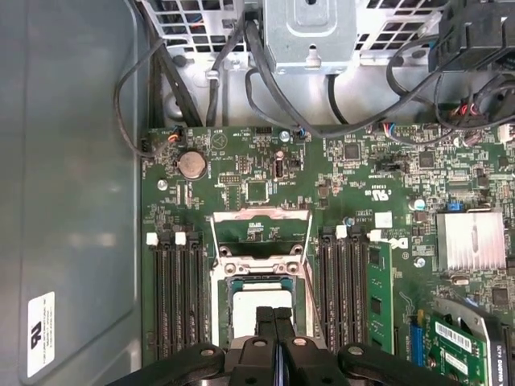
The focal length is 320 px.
From this vantage point, how far off is the silver heatsink at pixel [474, 240]?
It's 23.3 centimetres away.

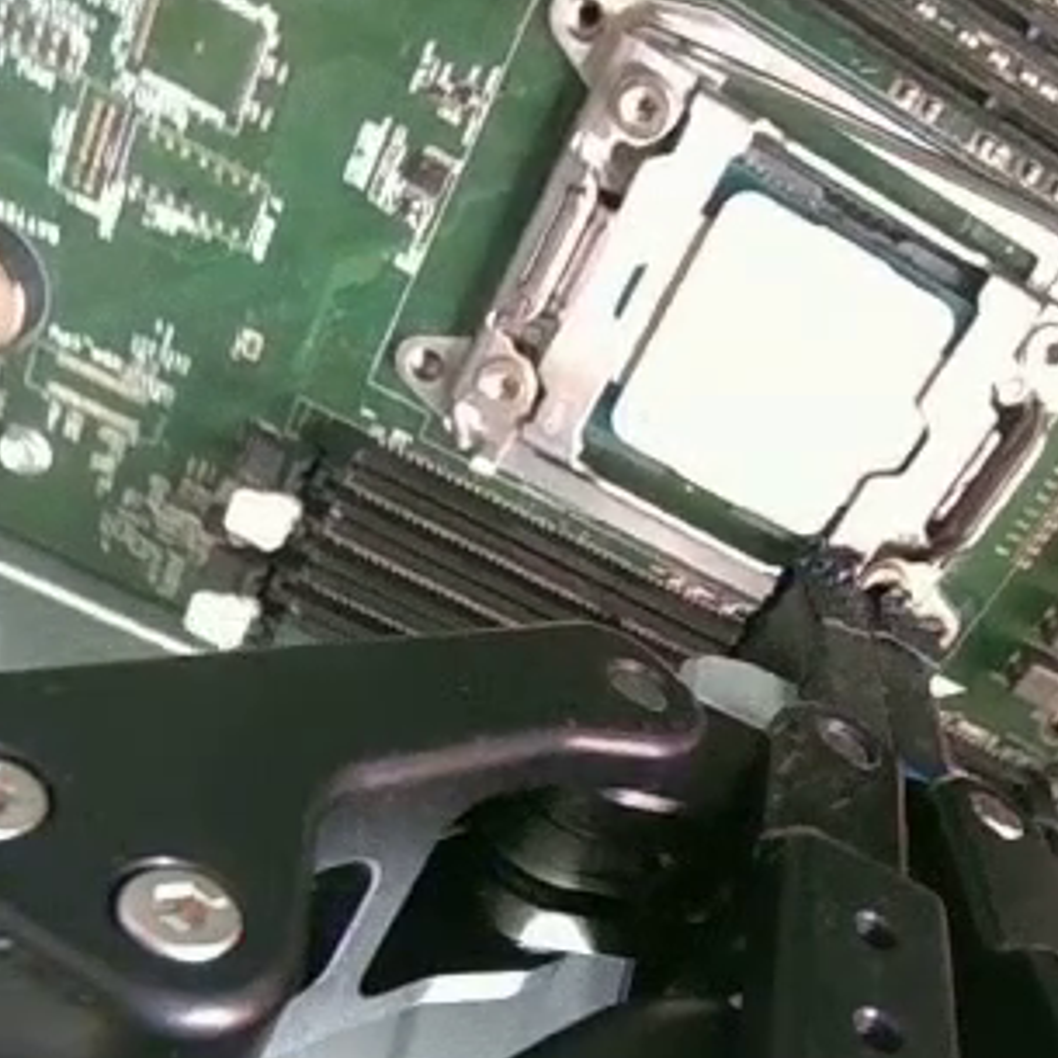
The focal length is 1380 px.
From this vantage point, how far off is the cpu at pixel [775, 348]?
It's 20.4 centimetres away.

